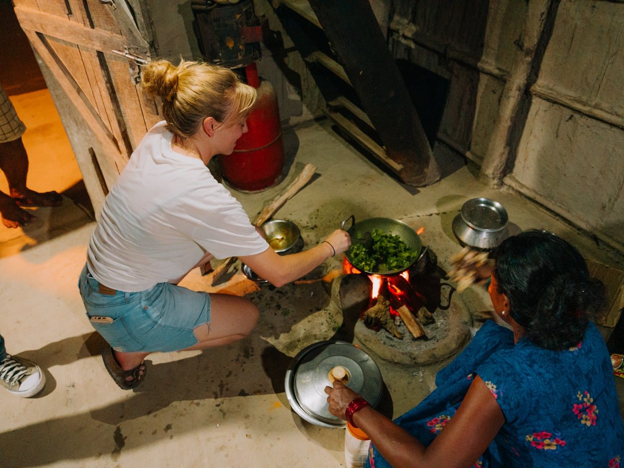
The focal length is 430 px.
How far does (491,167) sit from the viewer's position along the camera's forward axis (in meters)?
4.44

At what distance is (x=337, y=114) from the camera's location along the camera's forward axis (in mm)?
5034

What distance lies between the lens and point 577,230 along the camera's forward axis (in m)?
4.03

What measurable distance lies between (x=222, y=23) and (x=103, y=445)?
3.13 metres

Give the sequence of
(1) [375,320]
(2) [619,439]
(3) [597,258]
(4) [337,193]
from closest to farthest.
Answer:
(2) [619,439], (1) [375,320], (3) [597,258], (4) [337,193]

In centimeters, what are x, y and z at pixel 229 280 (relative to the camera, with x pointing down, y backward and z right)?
(40, -371, -71)

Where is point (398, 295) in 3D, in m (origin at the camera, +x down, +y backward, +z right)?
(0.46, -3.20, 0.64)

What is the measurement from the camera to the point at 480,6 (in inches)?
156

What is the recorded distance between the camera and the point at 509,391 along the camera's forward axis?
151 centimetres

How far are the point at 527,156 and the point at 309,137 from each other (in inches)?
98.6

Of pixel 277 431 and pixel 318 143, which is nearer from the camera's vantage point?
pixel 277 431

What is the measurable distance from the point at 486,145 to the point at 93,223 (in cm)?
414

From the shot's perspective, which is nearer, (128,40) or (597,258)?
(128,40)

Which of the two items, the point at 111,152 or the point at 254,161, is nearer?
the point at 111,152

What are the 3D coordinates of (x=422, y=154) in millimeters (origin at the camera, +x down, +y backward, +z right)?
(-814, -4407, 1122)

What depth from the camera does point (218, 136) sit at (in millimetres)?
2165

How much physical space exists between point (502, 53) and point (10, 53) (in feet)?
26.5

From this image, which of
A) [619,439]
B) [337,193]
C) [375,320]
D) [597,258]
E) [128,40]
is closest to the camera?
[619,439]

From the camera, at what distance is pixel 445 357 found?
301cm

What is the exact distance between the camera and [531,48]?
3587 millimetres

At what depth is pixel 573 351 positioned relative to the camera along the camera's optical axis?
1.59 meters

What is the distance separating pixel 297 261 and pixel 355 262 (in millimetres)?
851

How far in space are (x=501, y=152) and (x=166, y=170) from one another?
346 cm
